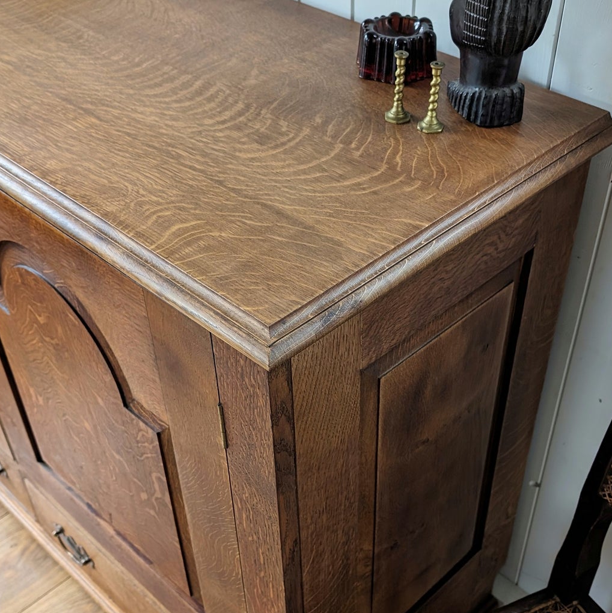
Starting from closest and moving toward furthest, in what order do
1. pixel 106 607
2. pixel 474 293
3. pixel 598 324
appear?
pixel 474 293 → pixel 598 324 → pixel 106 607

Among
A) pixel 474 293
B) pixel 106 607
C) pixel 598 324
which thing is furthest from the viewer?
pixel 106 607

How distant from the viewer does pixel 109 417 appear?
0.93 metres

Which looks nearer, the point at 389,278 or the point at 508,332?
the point at 389,278

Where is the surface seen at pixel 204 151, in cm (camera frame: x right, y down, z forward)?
(-9, -14, 79)

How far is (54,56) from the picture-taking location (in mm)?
961

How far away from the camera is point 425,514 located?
3.17 feet

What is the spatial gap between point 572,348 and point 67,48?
683 millimetres

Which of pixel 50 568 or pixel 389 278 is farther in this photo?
pixel 50 568

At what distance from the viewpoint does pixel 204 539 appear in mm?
885

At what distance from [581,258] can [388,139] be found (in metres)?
0.30

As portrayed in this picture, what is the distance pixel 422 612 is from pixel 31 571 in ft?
2.44

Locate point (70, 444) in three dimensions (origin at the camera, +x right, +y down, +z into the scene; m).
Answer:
(-0.30, 0.18, 1.09)

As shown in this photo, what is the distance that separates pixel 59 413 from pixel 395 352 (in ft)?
1.66

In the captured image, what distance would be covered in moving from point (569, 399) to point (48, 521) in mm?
851

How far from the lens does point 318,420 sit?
70 centimetres

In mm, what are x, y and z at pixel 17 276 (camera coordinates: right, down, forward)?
(-316, -32, 939)

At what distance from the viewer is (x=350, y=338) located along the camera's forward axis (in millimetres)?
677

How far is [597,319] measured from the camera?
3.23 ft

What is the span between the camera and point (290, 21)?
1032 mm

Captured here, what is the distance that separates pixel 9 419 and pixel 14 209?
1.64 feet

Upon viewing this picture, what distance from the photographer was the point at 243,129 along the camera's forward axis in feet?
2.71

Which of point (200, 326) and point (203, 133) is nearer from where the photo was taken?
point (200, 326)
